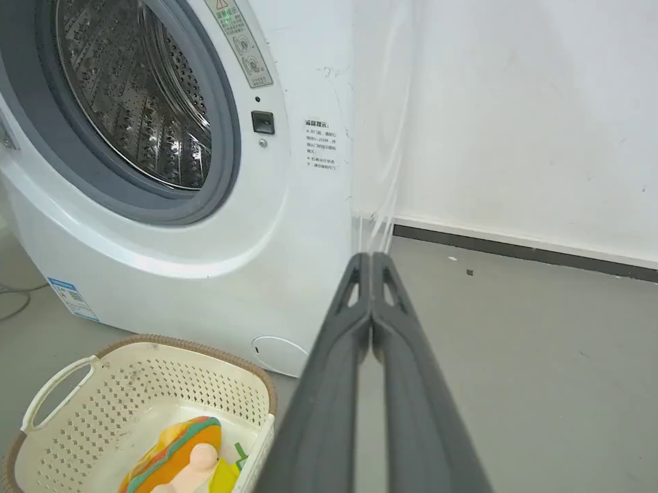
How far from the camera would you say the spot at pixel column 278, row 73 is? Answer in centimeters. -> 29.7 cm
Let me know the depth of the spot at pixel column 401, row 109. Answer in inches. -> 25.2 in
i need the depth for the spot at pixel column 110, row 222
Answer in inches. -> 21.5 in
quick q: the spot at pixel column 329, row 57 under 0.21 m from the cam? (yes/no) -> No
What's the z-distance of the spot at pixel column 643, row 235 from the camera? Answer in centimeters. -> 74.4 cm
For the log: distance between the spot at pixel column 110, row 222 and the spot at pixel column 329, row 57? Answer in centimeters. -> 44.7 cm
